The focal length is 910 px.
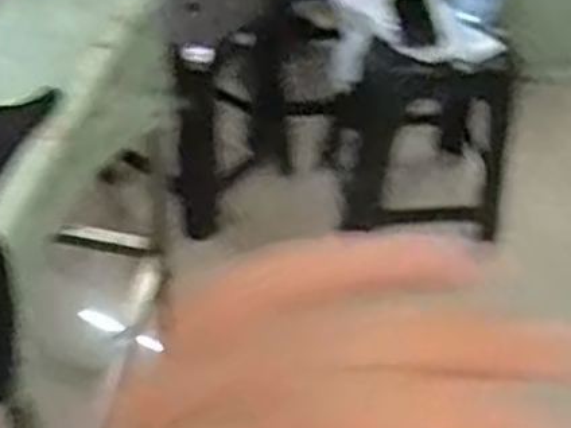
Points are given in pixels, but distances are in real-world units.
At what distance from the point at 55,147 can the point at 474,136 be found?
115.9cm

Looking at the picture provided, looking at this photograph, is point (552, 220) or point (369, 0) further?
point (552, 220)

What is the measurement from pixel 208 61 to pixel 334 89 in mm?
324

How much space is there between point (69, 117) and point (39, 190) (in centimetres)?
10.6

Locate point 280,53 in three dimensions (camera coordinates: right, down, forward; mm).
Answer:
(-14, -379, 2166)

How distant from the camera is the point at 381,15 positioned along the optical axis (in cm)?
181.1

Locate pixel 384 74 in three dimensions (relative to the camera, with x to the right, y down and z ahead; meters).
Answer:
(0.198, -0.285, 1.909)

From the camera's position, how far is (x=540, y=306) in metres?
2.297

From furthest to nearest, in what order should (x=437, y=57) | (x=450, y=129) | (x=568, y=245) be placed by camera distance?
(x=568, y=245)
(x=450, y=129)
(x=437, y=57)

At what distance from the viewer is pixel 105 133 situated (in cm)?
119.4

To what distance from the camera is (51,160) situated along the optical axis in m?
1.012

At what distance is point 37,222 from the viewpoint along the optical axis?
3.235 feet

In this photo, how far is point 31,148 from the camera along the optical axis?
3.256ft

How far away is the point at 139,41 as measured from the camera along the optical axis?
48.87 inches

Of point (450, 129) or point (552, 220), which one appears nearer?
point (450, 129)

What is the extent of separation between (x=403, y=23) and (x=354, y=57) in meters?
0.117

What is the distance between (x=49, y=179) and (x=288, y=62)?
1266 millimetres

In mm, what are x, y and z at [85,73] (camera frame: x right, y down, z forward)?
(-241, -171, 1082)

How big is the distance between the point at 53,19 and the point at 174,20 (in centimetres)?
60.4

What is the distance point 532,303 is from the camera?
90.49 inches

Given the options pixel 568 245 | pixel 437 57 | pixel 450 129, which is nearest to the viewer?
pixel 437 57

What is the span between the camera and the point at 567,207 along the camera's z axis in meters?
2.264
